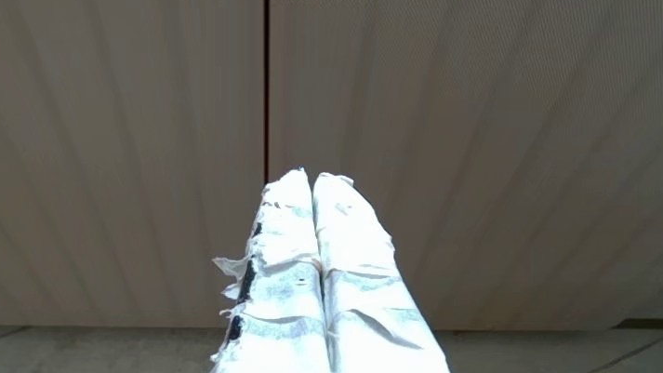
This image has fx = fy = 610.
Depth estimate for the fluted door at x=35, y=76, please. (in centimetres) ~37.3 cm
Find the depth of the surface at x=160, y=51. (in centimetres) ~36.5 cm
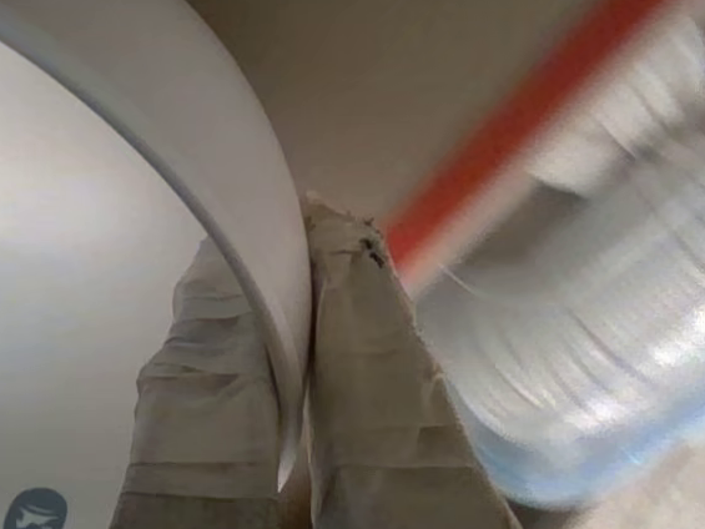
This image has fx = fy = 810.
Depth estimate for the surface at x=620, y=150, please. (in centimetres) ~35.0 cm
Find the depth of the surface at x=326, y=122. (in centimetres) ~17.2 cm
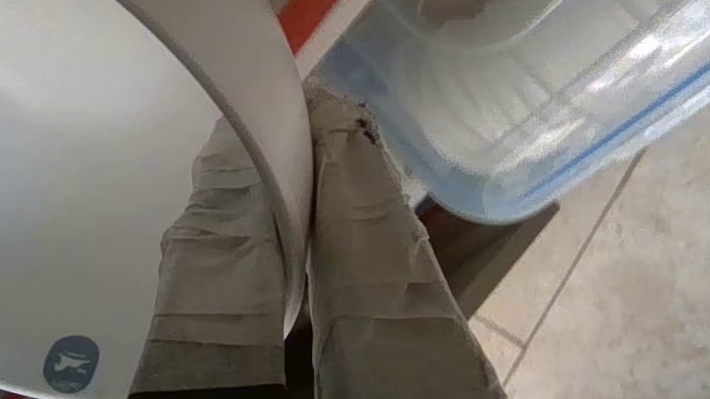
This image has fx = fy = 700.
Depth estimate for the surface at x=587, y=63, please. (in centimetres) ~33.4 cm
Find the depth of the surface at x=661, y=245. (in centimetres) ~65.9 cm
